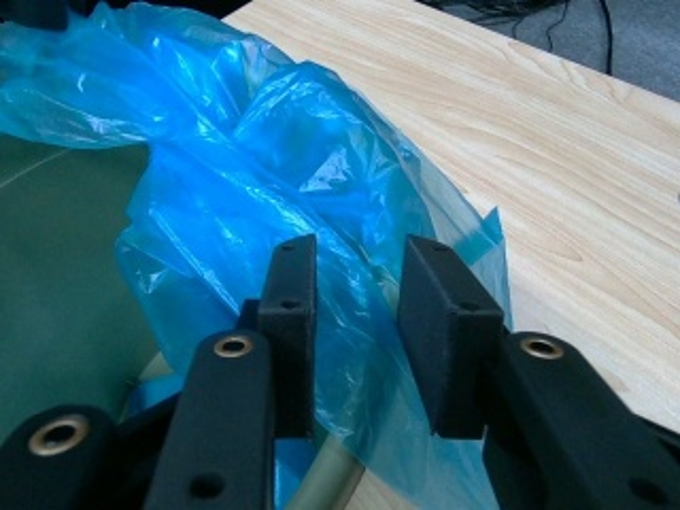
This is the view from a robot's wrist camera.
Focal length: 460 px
Quick sanity check: the spot at (18, 470) more than 0.07 meters out from the camera?
No
how far is the spot at (75, 383) from the spot at (358, 62) in real life
0.406 meters
Tell me the distance between the camera and the spot at (358, 62).
0.496 meters
How far off is the spot at (564, 268) from whoever took this picture?
0.334 meters
The spot at (598, 470) closer than 0.085 meters to the lens?
Yes
Need the closer of the spot at (75, 383) and the spot at (15, 385) to the camera.
The spot at (15, 385)
Determine the distance from the spot at (598, 470) to the spot at (15, 385).
0.269 meters
